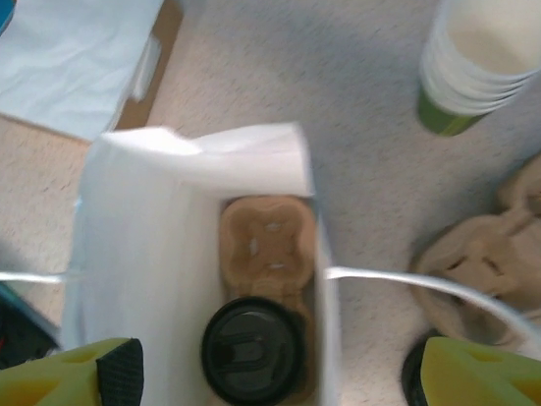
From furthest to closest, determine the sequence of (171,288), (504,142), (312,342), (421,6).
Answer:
(421,6), (504,142), (312,342), (171,288)

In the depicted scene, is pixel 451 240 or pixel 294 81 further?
pixel 294 81

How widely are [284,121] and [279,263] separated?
6.80 inches

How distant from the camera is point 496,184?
41.6cm

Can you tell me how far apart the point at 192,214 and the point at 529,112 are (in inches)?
14.96

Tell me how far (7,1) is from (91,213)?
23.13 inches

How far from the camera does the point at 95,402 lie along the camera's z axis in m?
0.07

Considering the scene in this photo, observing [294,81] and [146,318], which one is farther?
[294,81]

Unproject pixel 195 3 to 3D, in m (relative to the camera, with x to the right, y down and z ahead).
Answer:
(-0.100, -0.268, 0.522)

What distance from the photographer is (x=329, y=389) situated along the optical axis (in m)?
0.17

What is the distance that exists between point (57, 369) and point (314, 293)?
36.3 cm

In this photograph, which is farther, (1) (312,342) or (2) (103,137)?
(1) (312,342)

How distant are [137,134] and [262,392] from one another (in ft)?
0.70

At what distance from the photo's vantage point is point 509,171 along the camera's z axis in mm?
415

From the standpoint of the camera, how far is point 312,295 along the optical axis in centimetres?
41.6

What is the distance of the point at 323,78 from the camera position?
472 millimetres

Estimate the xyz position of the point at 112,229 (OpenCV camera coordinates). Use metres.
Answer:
(-0.095, 0.016, 0.232)

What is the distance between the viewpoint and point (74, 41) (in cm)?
47.8

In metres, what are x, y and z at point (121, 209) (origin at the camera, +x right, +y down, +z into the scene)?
(-0.093, 0.004, 0.239)

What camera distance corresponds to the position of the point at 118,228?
0.24 metres

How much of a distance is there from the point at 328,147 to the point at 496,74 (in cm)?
21.1

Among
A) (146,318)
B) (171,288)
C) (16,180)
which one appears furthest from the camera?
(16,180)

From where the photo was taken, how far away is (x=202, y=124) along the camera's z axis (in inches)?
19.39
